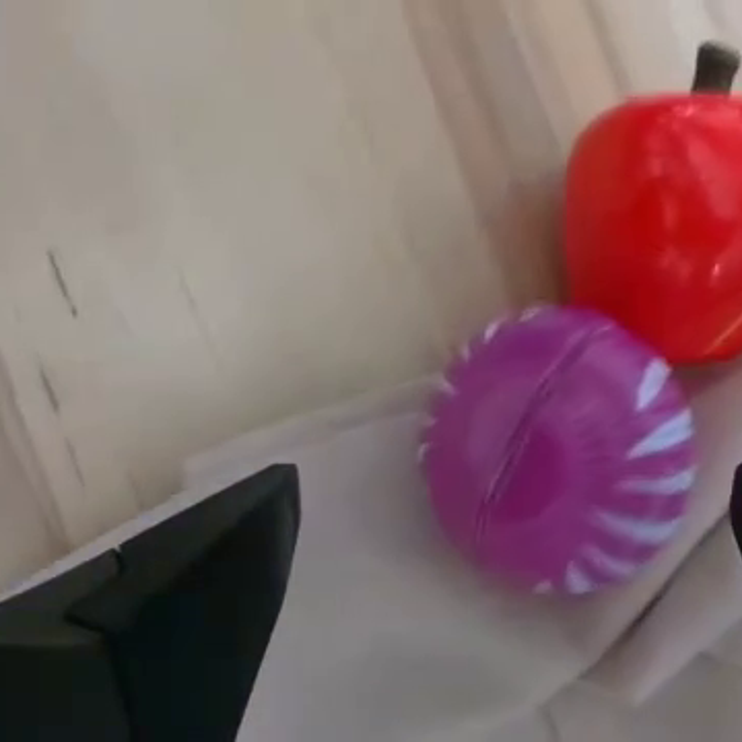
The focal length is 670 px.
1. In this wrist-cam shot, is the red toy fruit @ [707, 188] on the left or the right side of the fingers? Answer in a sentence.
With respect to the fingers, the red toy fruit @ [707, 188] is located on the right.
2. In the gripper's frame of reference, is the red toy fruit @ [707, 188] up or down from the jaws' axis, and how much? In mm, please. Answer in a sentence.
For the arm to point straight at the red toy fruit @ [707, 188], its up/down shift in the gripper's own frame is 44 mm up.
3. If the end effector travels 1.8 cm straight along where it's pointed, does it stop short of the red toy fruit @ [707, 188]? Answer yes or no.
Yes.
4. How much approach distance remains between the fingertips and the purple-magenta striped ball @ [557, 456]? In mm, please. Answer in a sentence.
The forward distance from the fingertips along the tool axis to the purple-magenta striped ball @ [557, 456] is 10 mm.
